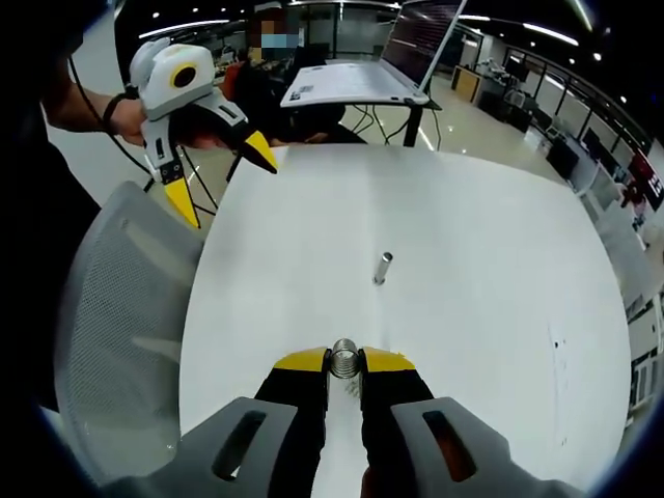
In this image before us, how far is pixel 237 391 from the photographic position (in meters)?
0.195

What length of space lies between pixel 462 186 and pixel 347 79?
0.337 metres

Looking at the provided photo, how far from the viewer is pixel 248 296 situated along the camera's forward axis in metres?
0.261

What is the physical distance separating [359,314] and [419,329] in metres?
0.076

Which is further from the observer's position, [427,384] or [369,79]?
[369,79]

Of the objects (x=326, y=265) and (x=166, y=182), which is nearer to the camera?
(x=166, y=182)

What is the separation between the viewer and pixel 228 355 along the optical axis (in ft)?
0.716

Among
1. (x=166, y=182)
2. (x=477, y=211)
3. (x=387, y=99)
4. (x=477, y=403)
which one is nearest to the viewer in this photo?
(x=166, y=182)

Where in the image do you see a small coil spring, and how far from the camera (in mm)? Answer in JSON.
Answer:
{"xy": [344, 358], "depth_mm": 110}

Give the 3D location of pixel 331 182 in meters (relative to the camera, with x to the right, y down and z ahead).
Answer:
(-0.016, -0.128, 0.378)

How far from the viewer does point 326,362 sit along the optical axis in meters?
0.096

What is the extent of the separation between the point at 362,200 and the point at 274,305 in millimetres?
215

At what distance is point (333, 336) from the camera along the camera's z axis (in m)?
0.239

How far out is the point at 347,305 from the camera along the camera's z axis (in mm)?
259

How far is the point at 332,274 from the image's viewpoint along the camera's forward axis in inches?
11.06

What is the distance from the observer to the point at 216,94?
0.526 ft

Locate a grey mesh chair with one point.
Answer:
(126, 312)

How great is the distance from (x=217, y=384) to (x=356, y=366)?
0.203 metres

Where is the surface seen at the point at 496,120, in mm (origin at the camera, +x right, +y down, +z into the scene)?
(3052, -2605, 2890)
